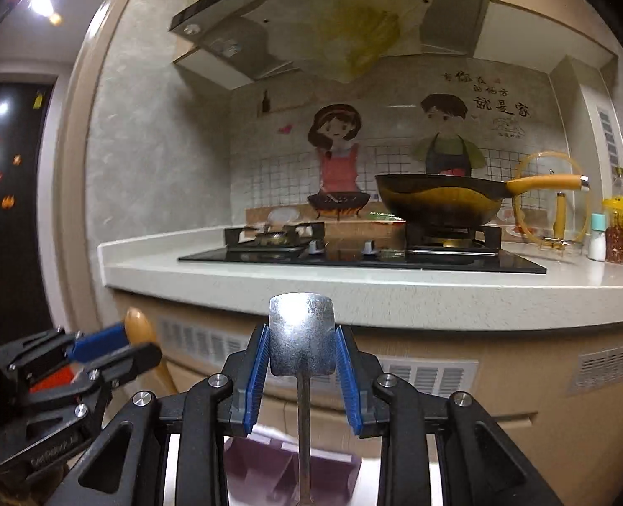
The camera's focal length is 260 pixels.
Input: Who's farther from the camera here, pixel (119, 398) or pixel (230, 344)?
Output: pixel (119, 398)
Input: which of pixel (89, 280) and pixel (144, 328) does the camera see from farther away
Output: pixel (89, 280)
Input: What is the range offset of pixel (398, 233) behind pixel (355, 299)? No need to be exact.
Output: 21 inches
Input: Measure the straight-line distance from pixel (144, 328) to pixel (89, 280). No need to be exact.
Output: 21 inches
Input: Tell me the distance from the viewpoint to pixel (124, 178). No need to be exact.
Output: 22 inches
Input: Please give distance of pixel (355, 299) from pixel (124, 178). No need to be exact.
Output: 27 inches
